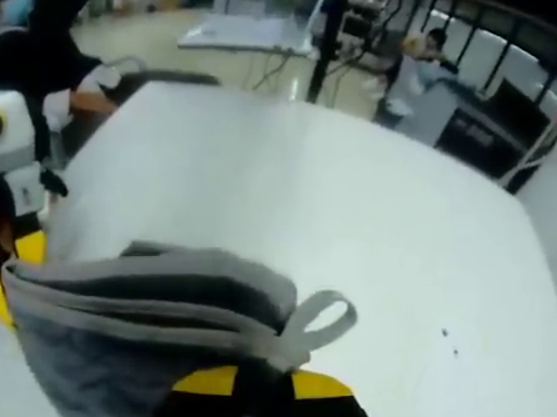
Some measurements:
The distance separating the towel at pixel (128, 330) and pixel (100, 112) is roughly 75.2 cm.
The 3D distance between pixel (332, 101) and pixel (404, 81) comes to 75.7 cm.
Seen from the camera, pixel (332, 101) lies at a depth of 244.3 cm.
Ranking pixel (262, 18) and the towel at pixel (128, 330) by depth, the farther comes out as pixel (262, 18).
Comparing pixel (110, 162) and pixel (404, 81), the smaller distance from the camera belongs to pixel (110, 162).
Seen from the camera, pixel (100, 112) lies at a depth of 60.2 cm.
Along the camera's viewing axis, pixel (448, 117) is 171.3 cm out.
